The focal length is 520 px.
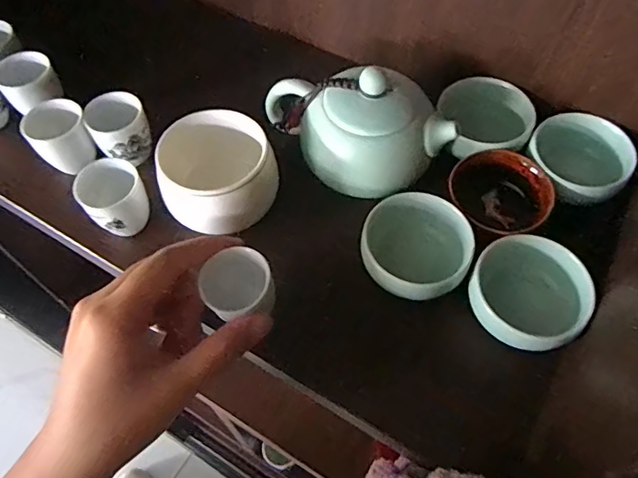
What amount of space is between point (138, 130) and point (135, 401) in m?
0.173

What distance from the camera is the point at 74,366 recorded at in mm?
235

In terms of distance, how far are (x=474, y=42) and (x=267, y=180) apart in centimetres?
16.5

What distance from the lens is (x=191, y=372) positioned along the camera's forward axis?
241 mm

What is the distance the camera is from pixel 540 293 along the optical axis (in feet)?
0.888

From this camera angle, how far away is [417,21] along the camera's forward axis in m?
0.345

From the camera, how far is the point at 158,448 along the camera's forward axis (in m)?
1.257

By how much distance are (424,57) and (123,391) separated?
0.944ft

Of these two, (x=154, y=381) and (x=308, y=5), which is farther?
(x=308, y=5)

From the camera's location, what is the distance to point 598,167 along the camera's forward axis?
32.4 centimetres

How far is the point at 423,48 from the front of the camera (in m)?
0.360

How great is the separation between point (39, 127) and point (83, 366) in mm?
178

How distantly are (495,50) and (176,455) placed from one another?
48.23 inches

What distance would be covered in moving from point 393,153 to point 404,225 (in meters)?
0.043

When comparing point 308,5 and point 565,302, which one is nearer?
point 565,302

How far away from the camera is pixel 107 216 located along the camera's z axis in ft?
0.957

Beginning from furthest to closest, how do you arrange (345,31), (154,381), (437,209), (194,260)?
(345,31) > (437,209) > (194,260) > (154,381)

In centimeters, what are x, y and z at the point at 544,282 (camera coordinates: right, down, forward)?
(11.8, 2.3, 27.0)

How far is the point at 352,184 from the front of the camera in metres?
0.309

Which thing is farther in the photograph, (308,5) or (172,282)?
(308,5)

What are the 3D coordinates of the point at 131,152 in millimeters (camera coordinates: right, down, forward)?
(-121, -56, 334)

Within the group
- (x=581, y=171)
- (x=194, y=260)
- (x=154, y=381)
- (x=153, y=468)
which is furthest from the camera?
(x=153, y=468)

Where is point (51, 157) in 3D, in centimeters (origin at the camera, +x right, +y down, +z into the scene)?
(-16.8, -5.1, 32.5)
